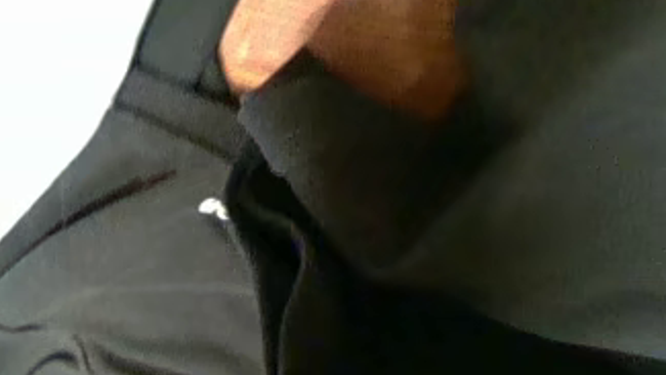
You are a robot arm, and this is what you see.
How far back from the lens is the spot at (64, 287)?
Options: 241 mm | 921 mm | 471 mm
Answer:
241 mm
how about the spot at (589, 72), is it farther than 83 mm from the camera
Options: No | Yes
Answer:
Yes
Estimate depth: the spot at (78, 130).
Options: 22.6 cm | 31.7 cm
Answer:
22.6 cm
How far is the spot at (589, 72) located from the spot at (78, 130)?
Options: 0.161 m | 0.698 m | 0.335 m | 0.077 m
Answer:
0.161 m
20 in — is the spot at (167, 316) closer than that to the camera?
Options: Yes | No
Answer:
Yes
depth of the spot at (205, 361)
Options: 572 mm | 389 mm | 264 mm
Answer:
264 mm
